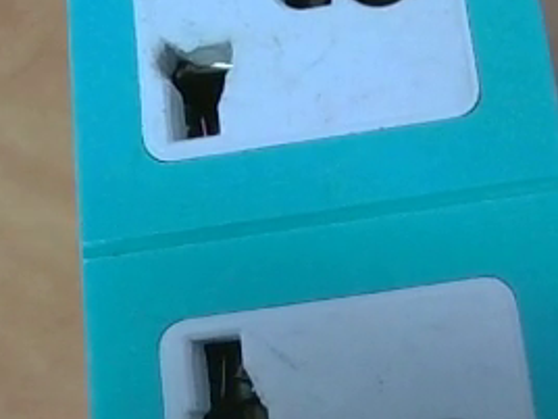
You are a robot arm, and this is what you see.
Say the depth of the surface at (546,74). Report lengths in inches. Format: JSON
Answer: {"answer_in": 3.0}
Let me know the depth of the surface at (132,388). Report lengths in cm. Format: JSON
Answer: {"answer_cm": 7.8}
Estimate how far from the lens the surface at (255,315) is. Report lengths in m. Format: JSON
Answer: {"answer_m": 0.077}
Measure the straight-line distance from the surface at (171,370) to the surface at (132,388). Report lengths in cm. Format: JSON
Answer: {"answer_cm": 0.4}
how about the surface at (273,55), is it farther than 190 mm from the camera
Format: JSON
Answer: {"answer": false}
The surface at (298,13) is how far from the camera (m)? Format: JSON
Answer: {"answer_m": 0.083}
